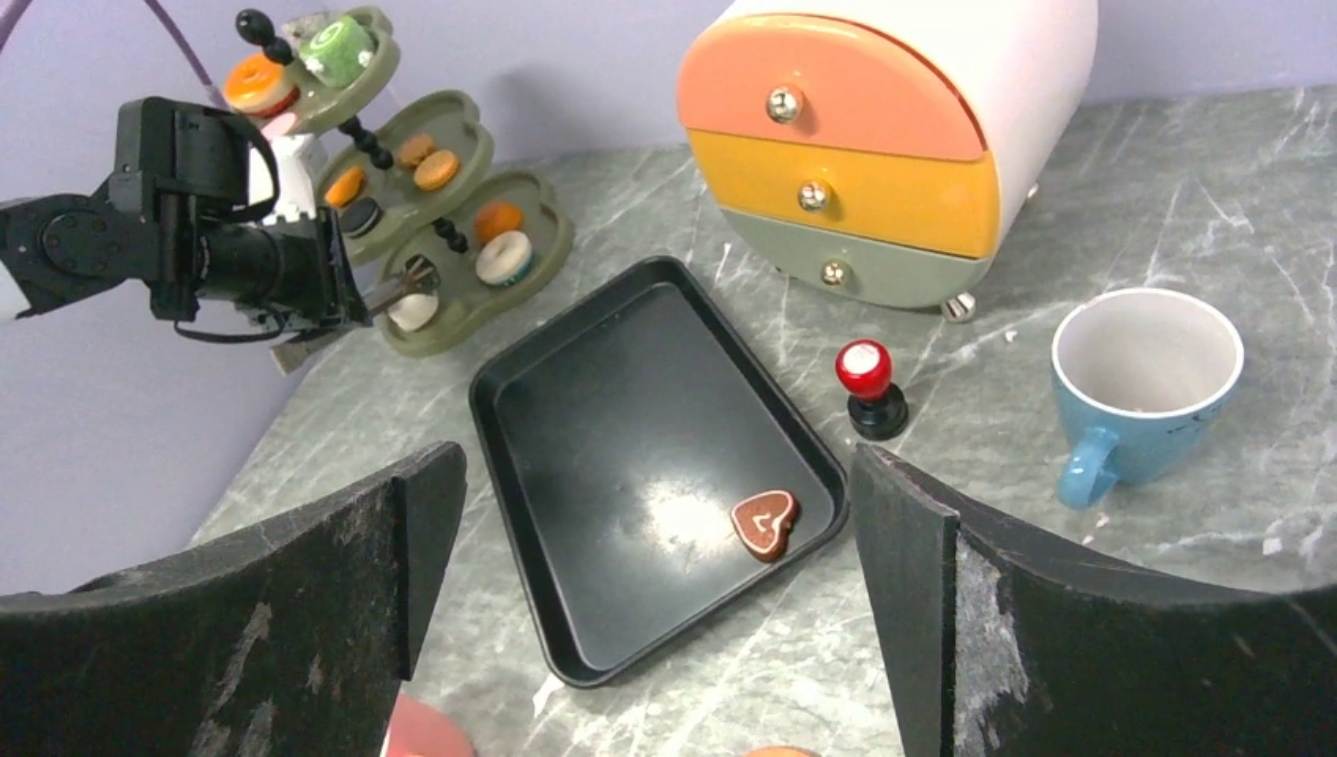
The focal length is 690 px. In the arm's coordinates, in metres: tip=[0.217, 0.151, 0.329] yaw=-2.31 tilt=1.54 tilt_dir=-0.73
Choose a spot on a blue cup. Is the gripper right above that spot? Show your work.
Blue cup: pixel (1148, 347)
Spot straight below the gripper: (882, 737)
Gap right in the picture ≈ 0.192 m
Gap up in the picture ≈ 0.174 m
Picture right, in the arm's axes = (cos(yaw), sin(yaw)) = (cos(-2.31), sin(-2.31)) = (-0.674, -0.739)
Picture up, in the arm's axes = (-sin(yaw), cos(yaw)) = (0.739, -0.674)
Move = gap right · picture right + gap up · picture up = 0.192 · (-0.674, -0.739) + 0.174 · (0.739, -0.674) = (-0.001, -0.259) m
Target = tip + move = (0.217, 0.151) + (-0.001, -0.259) = (0.216, -0.108) m
Distance to move = √((-0.001)² + (-0.259)²) = 0.259 m
Lined up (within 0.02 m)? 0.259 ≥ 0.02, so no
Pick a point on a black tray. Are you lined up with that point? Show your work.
Black tray: pixel (637, 421)
Spot straight below the gripper: (882, 737)
Gap right in the picture ≈ -0.160 m
Gap up in the picture ≈ 0.254 m
Picture right, in the arm's axes = (cos(yaw), sin(yaw)) = (cos(-2.31), sin(-2.31)) = (-0.674, -0.739)
Picture up, in the arm's axes = (-sin(yaw), cos(yaw)) = (0.739, -0.674)
Move = gap right · picture right + gap up · picture up = -0.160 · (-0.674, -0.739) + 0.254 · (0.739, -0.674) = (0.296, -0.053) m
Target = tip + move = (0.217, 0.151) + (0.296, -0.053) = (0.513, 0.098) m
Distance to move = √(0.296² + (-0.053)²) = 0.301 m
Lined up (within 0.02 m)? 0.301 ≥ 0.02, so no
